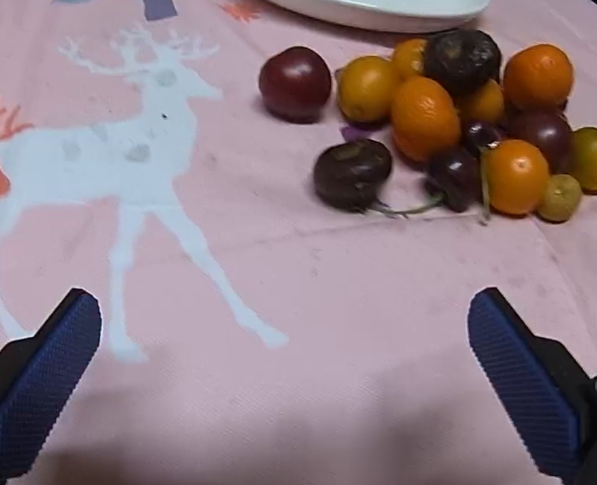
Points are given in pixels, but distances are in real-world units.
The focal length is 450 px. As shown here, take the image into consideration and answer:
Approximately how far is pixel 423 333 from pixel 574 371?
0.097 meters

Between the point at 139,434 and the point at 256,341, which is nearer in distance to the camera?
the point at 139,434

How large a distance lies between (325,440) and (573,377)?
92 millimetres

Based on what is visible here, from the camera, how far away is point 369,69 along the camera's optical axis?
0.741 feet

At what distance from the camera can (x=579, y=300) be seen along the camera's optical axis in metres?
0.186

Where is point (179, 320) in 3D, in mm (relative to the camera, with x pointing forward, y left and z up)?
(162, 44, -30)

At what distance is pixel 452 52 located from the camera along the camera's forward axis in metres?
0.217

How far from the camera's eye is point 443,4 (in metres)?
0.356

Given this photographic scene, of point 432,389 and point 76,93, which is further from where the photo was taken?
point 76,93

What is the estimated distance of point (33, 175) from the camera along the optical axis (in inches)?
7.42

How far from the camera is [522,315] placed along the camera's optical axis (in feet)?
0.590

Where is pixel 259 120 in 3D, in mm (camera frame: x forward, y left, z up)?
(234, 21, 65)

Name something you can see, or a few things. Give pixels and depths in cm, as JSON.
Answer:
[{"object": "pink deer-print cloth", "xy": [289, 308], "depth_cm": 17.2}]

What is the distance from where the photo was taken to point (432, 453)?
14.3 cm

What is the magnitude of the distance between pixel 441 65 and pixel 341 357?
0.160 m

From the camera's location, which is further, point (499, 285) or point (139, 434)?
point (499, 285)

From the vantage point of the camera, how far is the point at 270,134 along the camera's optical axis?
0.753ft

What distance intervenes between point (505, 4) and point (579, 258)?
0.323 m
